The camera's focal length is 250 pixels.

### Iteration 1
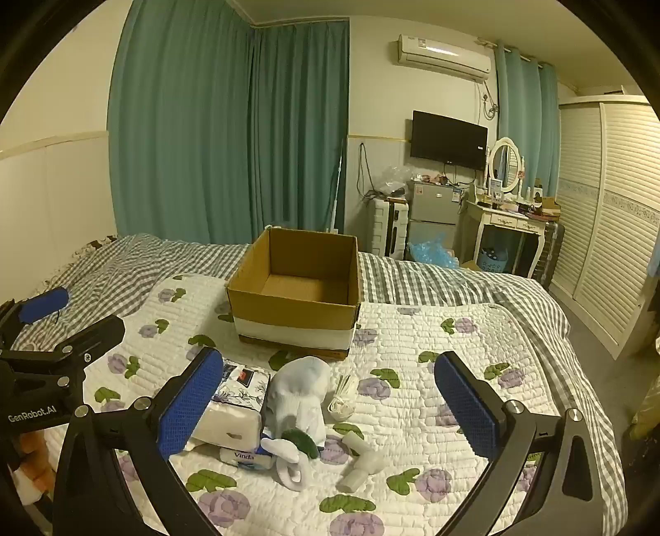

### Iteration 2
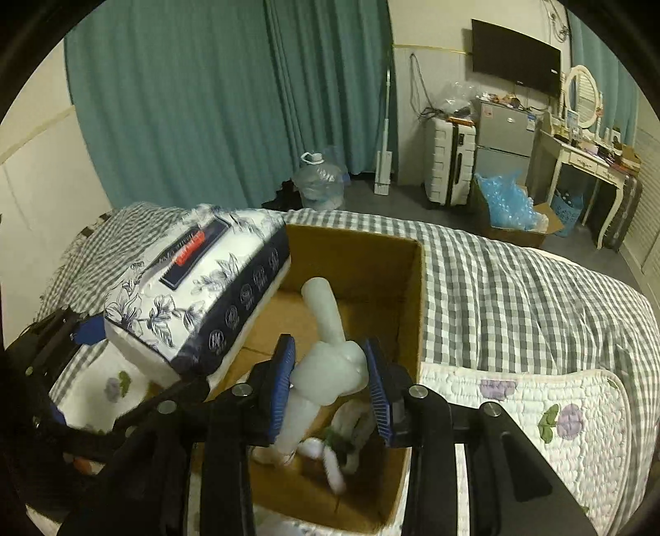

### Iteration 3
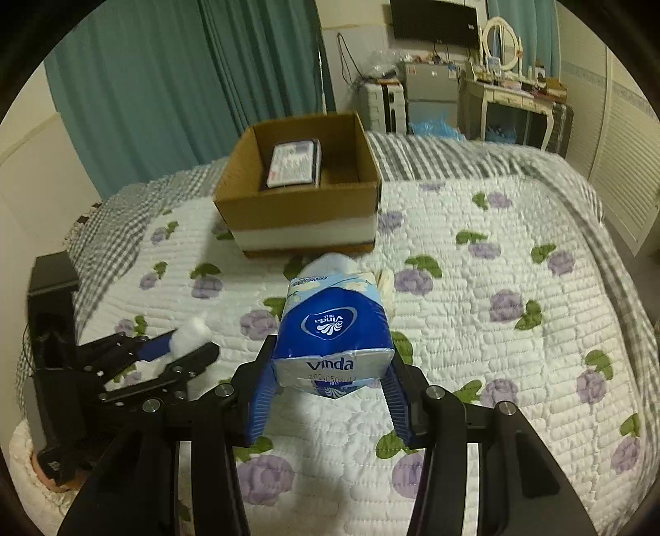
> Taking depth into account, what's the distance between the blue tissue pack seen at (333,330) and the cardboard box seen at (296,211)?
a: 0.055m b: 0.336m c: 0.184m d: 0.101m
c
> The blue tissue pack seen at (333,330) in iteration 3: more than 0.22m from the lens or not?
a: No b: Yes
a
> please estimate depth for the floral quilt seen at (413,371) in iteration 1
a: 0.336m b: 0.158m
a
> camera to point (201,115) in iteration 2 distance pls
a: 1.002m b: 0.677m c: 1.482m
a
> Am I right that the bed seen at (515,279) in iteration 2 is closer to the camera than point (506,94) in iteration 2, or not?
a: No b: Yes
b
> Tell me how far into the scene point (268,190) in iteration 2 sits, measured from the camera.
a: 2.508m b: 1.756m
b
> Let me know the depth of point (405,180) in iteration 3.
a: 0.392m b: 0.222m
a
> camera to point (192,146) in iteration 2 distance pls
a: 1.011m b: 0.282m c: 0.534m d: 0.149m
a
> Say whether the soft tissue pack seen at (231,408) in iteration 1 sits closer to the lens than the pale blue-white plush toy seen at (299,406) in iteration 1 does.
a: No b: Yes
b
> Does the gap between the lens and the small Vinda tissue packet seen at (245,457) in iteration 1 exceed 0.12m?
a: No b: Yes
b
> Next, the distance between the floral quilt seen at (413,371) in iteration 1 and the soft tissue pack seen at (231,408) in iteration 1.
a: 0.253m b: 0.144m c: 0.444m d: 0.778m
a
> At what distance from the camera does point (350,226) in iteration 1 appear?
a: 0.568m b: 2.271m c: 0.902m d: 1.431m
b
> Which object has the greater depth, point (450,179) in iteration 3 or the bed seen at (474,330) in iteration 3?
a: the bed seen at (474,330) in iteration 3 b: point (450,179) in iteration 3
b
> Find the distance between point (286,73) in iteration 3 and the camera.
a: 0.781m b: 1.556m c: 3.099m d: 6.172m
b
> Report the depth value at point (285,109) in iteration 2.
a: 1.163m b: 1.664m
b
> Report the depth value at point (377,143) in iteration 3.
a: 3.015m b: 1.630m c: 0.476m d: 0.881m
c
